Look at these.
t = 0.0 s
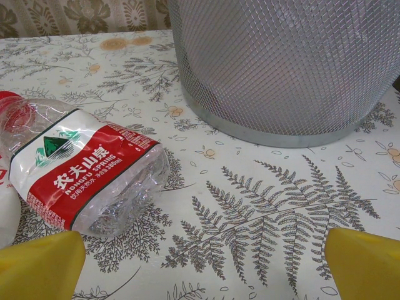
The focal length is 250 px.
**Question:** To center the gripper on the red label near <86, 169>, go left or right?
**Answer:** left

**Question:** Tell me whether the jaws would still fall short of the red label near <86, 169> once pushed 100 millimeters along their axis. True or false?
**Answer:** false

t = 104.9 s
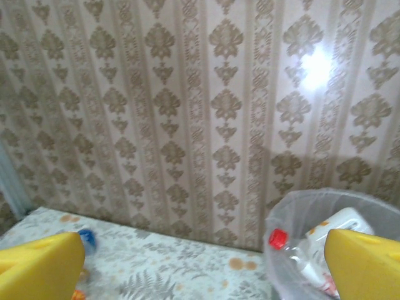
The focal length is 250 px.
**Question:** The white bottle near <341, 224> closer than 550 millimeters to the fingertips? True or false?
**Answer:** true

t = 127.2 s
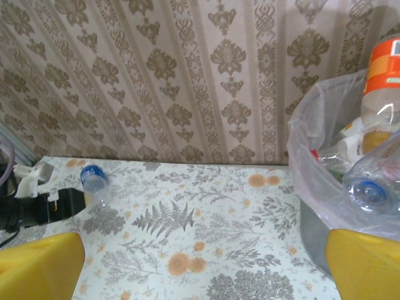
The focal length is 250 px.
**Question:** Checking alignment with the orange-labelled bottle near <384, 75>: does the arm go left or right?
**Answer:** right

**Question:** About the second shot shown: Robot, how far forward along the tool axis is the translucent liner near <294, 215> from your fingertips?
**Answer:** 303 millimeters

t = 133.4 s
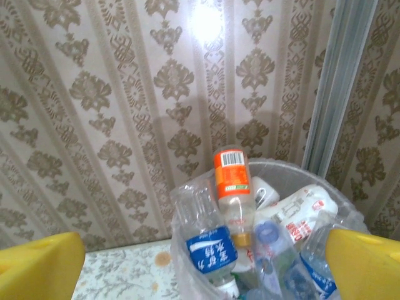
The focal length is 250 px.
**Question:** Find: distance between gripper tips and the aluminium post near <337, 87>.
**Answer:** 431 millimeters

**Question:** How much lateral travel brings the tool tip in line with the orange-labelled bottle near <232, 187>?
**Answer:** right: 48 millimeters

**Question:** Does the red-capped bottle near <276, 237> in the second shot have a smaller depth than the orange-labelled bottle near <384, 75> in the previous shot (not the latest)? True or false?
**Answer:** false

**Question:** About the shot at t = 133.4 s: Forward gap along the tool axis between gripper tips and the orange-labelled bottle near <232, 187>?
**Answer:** 242 millimeters

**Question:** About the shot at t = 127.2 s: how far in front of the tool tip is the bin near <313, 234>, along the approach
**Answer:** 228 millimeters

